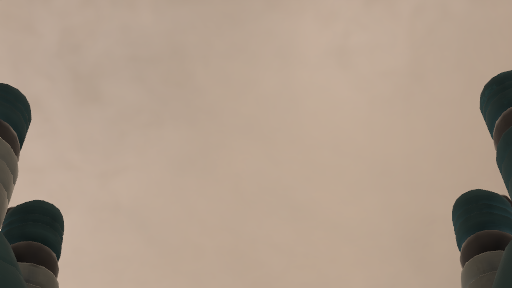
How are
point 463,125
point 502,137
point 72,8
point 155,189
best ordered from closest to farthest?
point 502,137 → point 72,8 → point 463,125 → point 155,189

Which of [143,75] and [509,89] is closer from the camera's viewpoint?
[509,89]

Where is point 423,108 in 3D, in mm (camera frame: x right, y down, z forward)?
(111, -23, 300)

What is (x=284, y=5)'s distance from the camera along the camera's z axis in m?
0.265

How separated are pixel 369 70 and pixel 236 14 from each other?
0.090 metres

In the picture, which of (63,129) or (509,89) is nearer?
(509,89)

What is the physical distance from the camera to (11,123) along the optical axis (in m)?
0.104

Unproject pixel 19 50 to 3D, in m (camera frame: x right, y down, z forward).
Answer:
(-0.144, -0.057, 0.276)

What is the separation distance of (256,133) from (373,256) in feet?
0.483

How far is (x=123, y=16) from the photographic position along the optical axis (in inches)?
10.51

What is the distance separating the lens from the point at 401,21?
10.68 inches

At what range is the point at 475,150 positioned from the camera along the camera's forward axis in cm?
31.7

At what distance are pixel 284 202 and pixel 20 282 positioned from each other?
281 mm

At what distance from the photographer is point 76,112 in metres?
0.297

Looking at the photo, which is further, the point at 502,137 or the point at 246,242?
the point at 246,242

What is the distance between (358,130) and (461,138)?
0.072m

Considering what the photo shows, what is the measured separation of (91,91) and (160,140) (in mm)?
54

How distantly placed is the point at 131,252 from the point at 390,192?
205mm

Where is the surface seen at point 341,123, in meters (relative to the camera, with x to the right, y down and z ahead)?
(0.057, -0.014, 0.305)

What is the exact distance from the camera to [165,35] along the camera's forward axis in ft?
0.896

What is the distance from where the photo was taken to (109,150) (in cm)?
31.2

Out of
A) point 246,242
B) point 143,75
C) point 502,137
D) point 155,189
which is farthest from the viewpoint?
point 246,242

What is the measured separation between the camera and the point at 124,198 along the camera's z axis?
0.332 metres
